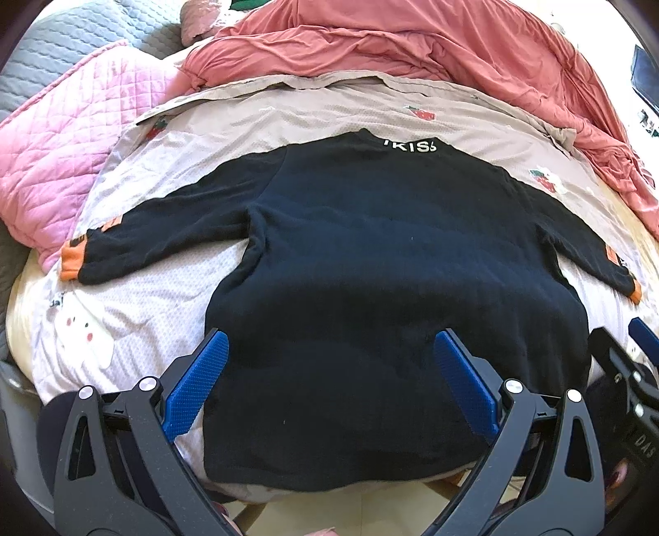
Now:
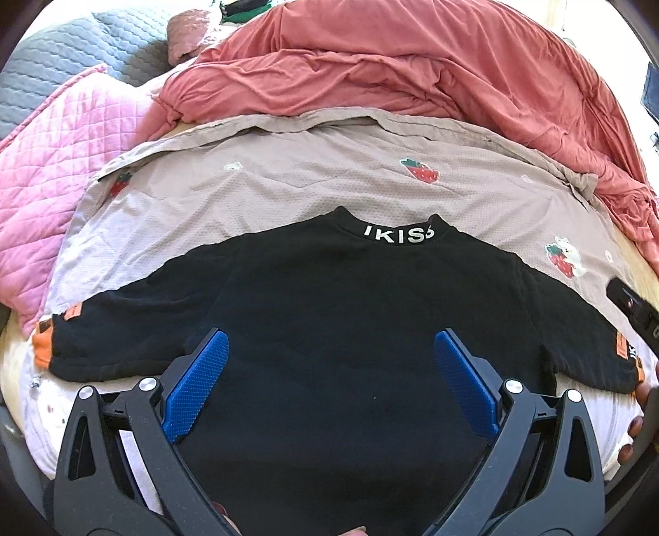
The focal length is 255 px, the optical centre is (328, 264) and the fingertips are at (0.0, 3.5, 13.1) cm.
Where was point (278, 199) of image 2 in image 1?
[311, 127]
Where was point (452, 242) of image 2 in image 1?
[451, 154]
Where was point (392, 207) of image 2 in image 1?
[401, 133]
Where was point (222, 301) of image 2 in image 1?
[275, 182]
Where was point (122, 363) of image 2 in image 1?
[172, 242]
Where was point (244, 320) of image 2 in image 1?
[297, 192]
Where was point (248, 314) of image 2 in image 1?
[299, 188]
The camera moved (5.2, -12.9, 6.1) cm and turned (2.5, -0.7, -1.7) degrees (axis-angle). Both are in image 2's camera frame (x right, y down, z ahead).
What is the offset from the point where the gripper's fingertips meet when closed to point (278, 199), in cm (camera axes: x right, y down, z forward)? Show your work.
In image 1: (311, 127)
Lens distortion: too large to triangulate
Estimated depth ≈ 34.0 cm
Right of the camera ≈ -6.9 cm
Down from the camera ≈ -8.9 cm
Offset = (right, down, depth) - fingertips = (-6.9, -8.9, 34.0) - (0.0, 3.5, 13.1) = (-6.9, -12.4, 20.9) cm
If I closed now, would that point be between the fingertips? no
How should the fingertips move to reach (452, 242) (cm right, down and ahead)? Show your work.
In image 1: (451, 154)
Lens distortion: too large to triangulate
Estimated depth ≈ 29.6 cm
Right of the camera ≈ 15.8 cm
Down from the camera ≈ -2.7 cm
Offset = (right, down, depth) - fingertips = (15.8, -2.7, 29.6) - (0.0, 3.5, 13.1) = (15.8, -6.2, 16.5) cm
If I closed now, would that point be between the fingertips? no
